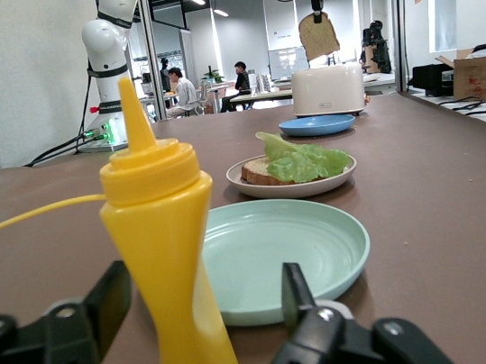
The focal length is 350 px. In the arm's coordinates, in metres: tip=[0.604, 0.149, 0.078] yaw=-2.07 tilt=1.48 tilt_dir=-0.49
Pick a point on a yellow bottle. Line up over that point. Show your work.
Yellow bottle: pixel (160, 229)
Where the gripper would land: below the image
Offset right in the image ≈ -0.009 m
Offset up in the image ≈ -0.032 m (measured parallel to the ground, though from here the point appears above the landing spot)
Image right, in the arm's axes = (cos(yaw), sin(yaw)) = (cos(-2.07), sin(-2.07)) = (-0.479, -0.878)
Image up, in the arm's axes = (-sin(yaw), cos(yaw)) = (0.878, -0.479)
Move = offset right × image right + offset up × image up = -0.009 × (-0.479, -0.878) + (-0.032) × (0.878, -0.479) = (-0.024, 0.023) m
Target = tip + move = (0.604, 0.149) + (-0.024, 0.023) = (0.580, 0.172) m
Distance to move = √((-0.024)² + 0.023²) = 0.033 m
Lined up before the move (within 0.02 m)? 0.033 ≥ 0.02, so no
